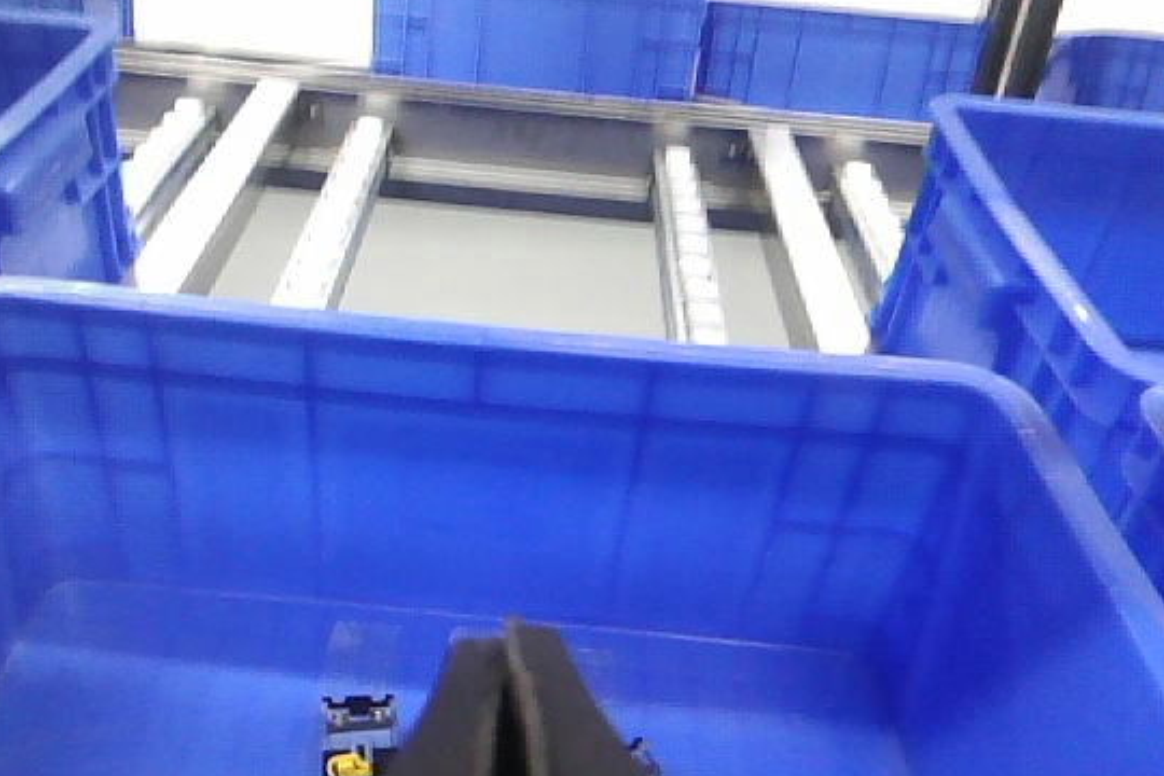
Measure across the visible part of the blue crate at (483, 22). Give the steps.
Actual size ~ 42.7 cm
Edges: (375, 11), (697, 41)
Apparent size = sqrt((697 - 375)**2 + (41 - 11)**2) = 323 px
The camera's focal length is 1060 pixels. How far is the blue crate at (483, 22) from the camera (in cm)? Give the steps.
Distance from the camera = focal length * actual size / apparent size = 1060 * 42.7 / 323 = 140.1 cm
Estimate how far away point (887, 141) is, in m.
1.061
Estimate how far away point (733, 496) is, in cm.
46.1
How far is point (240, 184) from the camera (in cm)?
87.9
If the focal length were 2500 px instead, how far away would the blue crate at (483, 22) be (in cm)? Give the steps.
Distance from the camera = focal length * actual size / apparent size = 2500 * 42.7 / 323 = 330.5 cm
